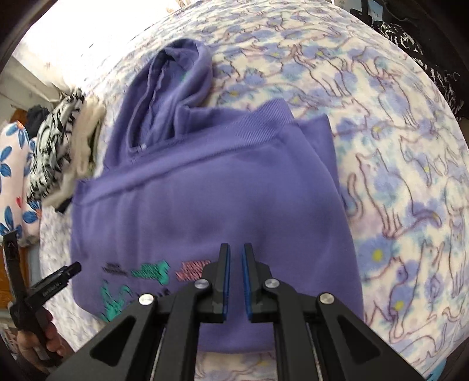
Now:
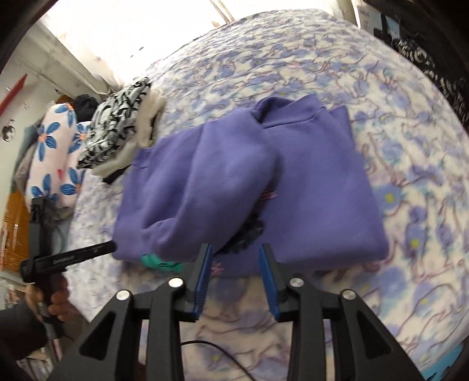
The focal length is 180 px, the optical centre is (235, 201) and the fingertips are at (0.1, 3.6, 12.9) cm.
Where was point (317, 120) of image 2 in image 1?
[284, 143]
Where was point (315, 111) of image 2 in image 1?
[281, 128]
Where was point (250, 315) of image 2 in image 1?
[216, 373]
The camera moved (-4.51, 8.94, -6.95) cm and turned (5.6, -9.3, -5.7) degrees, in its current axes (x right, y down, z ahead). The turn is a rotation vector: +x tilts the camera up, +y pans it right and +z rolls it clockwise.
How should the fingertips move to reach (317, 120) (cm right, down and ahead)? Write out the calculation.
Same point in image 1: (284, 143)
Lens distortion: too large to triangulate
Depth by eye ≈ 23.5 cm
Right of the camera ≈ 12.6 cm
Down from the camera ≈ -12.6 cm
From the fingertips = (right, down, depth) - fingertips = (12.6, -12.6, 23.5) - (0.1, 3.6, 12.9) = (12.5, -16.2, 10.6) cm
Between the fingers? no
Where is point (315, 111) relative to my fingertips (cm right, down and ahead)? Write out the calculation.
Same point in image 1: (281, 128)
Lens distortion: too large to triangulate
Depth by eye ≈ 23.7 cm
Right of the camera ≈ 12.7 cm
Down from the camera ≈ -14.2 cm
From the fingertips = (right, down, depth) - fingertips = (12.7, -14.2, 23.7) - (0.1, 3.6, 12.9) = (12.6, -17.8, 10.8) cm
Between the fingers? no
